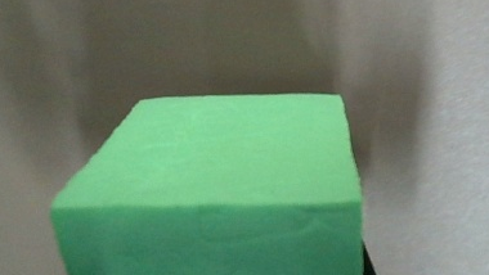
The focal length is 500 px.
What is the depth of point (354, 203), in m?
0.090
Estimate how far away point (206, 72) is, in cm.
15.9
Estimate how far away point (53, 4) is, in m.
0.161
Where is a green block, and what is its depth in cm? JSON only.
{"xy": [207, 228], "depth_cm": 9.2}
